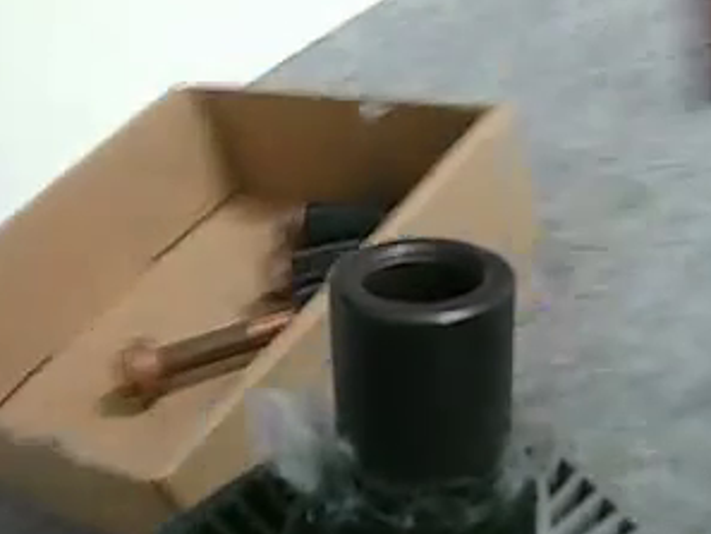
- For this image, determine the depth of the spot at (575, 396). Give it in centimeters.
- I'd estimate 27.9 centimeters.
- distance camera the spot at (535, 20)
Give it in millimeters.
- 461 millimeters.
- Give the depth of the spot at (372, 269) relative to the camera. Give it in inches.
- It's about 4.6 inches away.
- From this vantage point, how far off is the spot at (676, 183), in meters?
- 0.337 meters.
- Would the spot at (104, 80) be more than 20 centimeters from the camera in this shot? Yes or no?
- Yes
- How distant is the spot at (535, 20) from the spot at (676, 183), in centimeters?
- Best guess: 14.9 centimeters.
